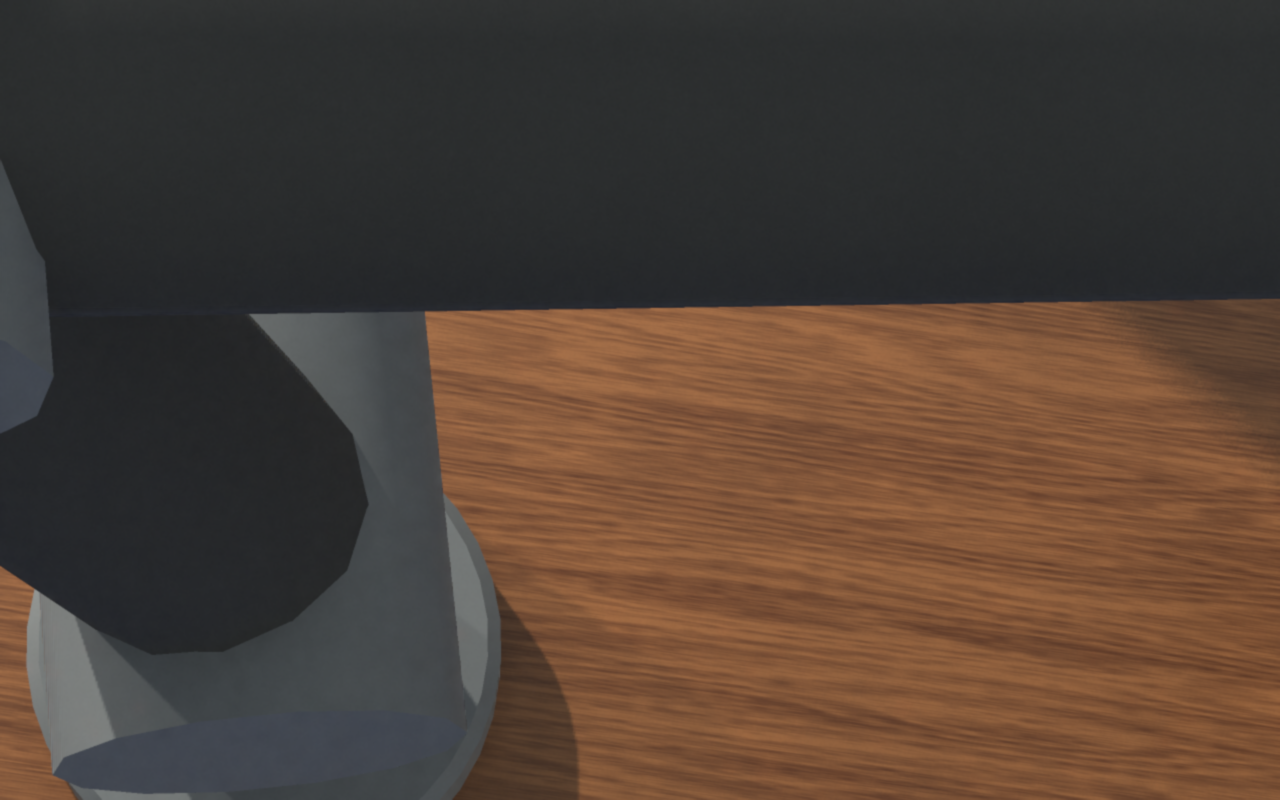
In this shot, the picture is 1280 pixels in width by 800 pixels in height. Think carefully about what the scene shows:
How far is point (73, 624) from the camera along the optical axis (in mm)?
990

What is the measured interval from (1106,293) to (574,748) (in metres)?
0.476

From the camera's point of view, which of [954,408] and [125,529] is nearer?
[125,529]

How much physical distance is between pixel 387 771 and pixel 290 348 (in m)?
0.201

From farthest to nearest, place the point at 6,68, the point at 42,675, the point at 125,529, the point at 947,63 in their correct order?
the point at 42,675, the point at 125,529, the point at 947,63, the point at 6,68

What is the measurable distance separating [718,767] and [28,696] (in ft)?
0.695

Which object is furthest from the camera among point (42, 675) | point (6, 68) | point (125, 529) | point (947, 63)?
point (42, 675)

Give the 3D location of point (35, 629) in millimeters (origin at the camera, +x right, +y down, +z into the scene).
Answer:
(-180, 68, 1157)

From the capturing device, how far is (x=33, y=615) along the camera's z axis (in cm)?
116.0

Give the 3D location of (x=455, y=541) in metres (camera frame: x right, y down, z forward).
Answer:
(-0.055, 0.043, 1.169)

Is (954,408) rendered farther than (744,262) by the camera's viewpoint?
Yes

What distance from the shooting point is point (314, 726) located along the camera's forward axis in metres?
0.986

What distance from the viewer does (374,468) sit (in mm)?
996

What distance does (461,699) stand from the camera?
101.7 cm

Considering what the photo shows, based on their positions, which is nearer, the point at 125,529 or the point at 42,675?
the point at 125,529

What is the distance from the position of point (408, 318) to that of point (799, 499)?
0.225 metres

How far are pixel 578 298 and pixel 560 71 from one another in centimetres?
4.9

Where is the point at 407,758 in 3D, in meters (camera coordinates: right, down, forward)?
(-0.062, 0.096, 1.045)

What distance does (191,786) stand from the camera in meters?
1.050

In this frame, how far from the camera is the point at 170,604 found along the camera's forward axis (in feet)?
2.992

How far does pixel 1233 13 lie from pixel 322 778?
0.430 metres

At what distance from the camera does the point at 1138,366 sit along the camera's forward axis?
123.1cm

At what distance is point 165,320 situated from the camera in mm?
801
